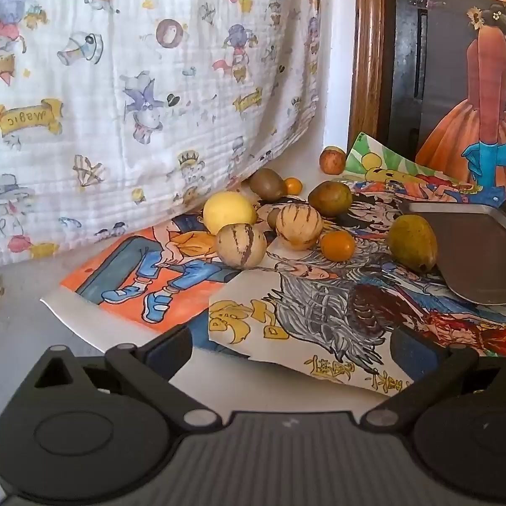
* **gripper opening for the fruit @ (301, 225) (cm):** 5.1
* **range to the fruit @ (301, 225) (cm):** 32.1
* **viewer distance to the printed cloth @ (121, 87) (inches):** 8.9
